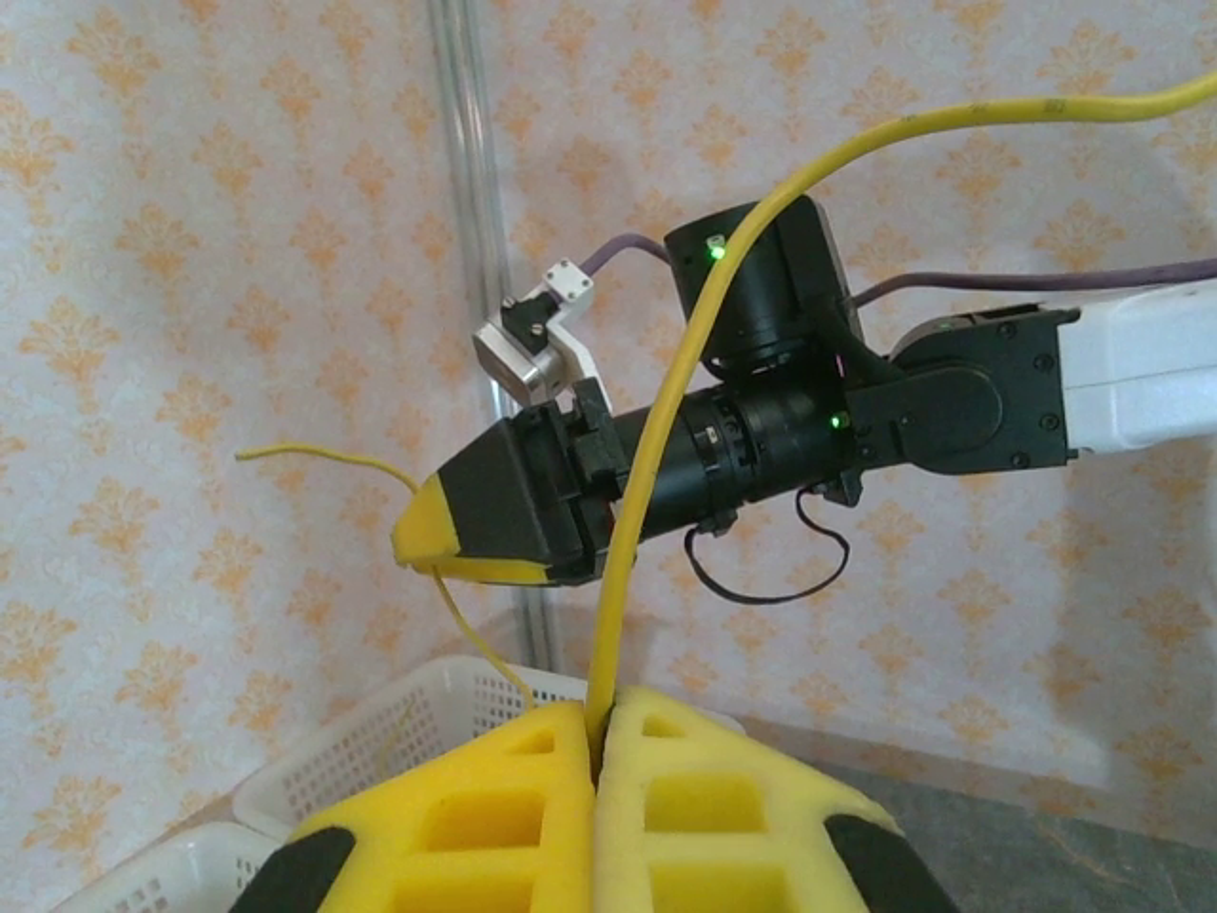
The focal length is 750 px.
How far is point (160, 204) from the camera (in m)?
0.533
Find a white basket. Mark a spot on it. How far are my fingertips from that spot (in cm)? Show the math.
Where the fingertips would meet: at (608, 735), depth: about 9.4 cm
White basket: at (453, 695), depth: about 76.1 cm
Forward = object depth - fingertip depth = 76.1 - 9.4 = 66.7 cm
Right of the fingertips: about -15.0 cm
Down from the fingertips: about 20.7 cm
Distance = sqrt(forward^2 + right^2 + down^2) = sqrt(66.7^2 + (-15.0)^2 + 20.7^2) = 71.4 cm
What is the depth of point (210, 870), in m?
0.534
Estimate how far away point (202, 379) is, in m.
0.564
